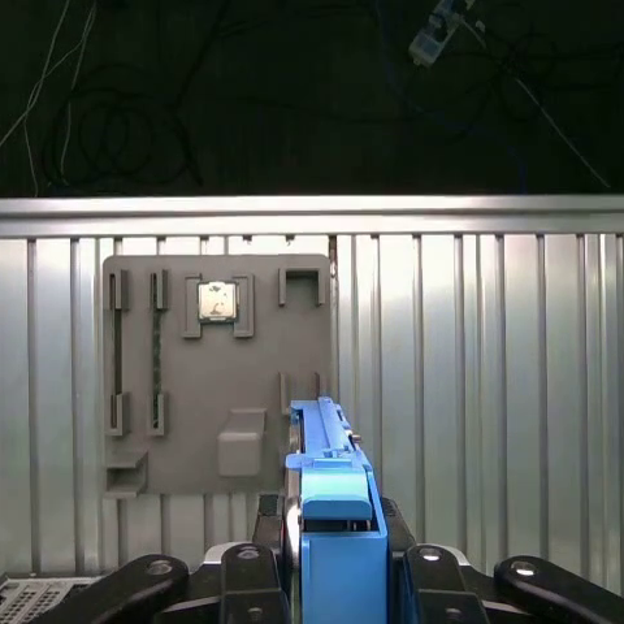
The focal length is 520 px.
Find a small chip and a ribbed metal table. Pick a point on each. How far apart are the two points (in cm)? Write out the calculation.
Small chip: pixel (219, 302), depth ≈ 45.9 cm
Ribbed metal table: pixel (533, 390), depth ≈ 49.1 cm
Gap in the image plane ≈ 30.8 cm
Depth gap = 49.1 − 45.9 = 3.2 cm
Straight-line distance = √(gap in the image plane² + depth gap²) = √(30.8² + 3.2²) = 31.0 cm
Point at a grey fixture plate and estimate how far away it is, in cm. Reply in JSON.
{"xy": [215, 377], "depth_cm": 47.0}
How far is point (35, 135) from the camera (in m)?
1.321
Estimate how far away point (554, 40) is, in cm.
135.2
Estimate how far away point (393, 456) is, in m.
0.485
